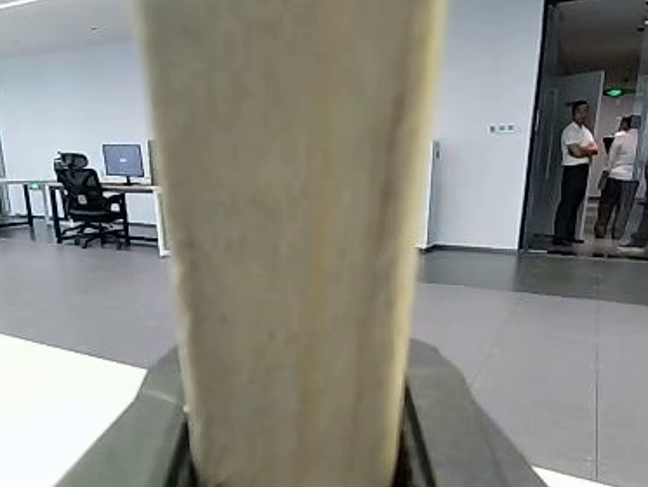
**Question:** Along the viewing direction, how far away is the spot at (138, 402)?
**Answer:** 65 millimeters

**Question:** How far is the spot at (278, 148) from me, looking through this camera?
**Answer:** 51 millimeters

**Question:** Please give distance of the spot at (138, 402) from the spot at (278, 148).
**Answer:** 38 millimeters

